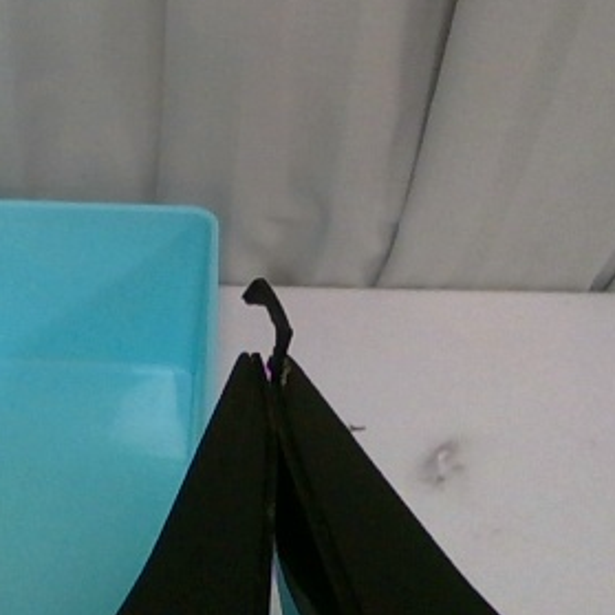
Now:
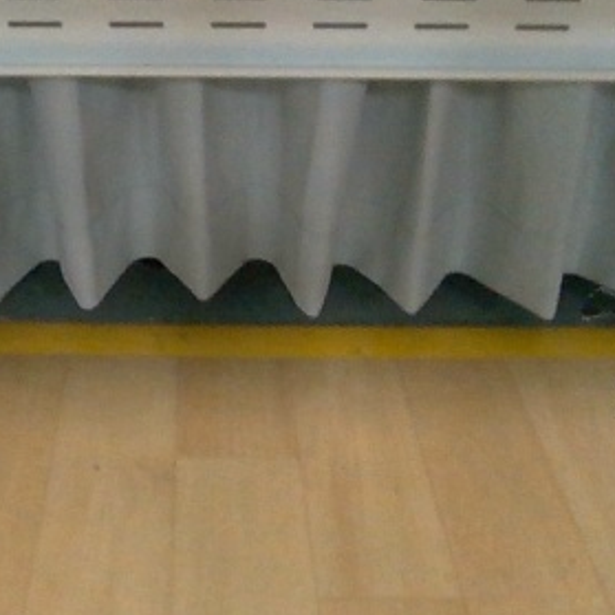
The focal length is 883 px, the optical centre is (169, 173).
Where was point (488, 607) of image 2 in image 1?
out of view
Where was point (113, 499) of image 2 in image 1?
hidden
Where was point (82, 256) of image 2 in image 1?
hidden
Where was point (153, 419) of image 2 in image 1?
hidden
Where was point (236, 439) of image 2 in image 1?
hidden
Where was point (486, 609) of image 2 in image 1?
out of view
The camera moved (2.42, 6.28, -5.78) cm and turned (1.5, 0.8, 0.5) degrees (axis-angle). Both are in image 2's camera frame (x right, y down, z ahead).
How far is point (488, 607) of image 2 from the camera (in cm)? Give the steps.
In image 1: out of view, so can't triangulate
Estimated depth: about 66.2 cm
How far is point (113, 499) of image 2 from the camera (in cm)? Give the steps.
In image 1: hidden, so can't triangulate
Estimated depth: about 75.2 cm
